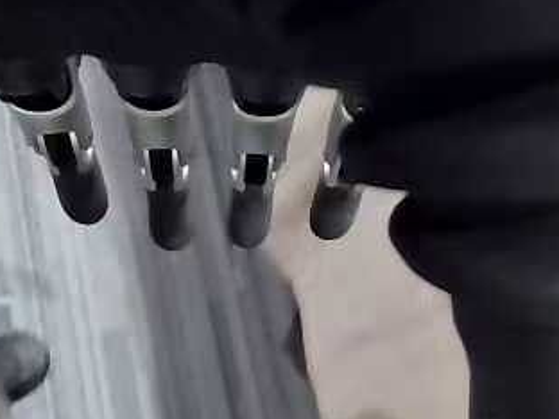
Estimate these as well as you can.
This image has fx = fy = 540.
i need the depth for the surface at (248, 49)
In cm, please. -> Its depth is about 7.3 cm.
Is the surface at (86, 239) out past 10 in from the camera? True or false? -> true
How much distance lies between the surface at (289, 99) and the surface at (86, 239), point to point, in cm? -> Somewhere around 54.9 cm.
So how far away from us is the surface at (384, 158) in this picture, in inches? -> I'd say 2.6 in.
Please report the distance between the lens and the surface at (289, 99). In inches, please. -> Approximately 5.7 in.
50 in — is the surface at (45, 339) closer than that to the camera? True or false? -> true
